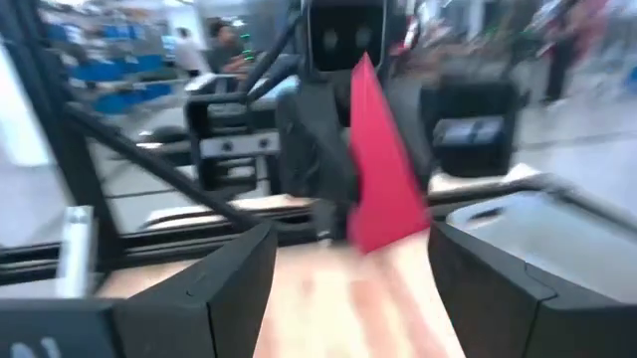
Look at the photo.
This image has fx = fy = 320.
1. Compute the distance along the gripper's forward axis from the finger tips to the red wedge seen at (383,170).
7 mm.
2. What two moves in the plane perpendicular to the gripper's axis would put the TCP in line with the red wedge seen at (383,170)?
10 mm right; 21 mm up.
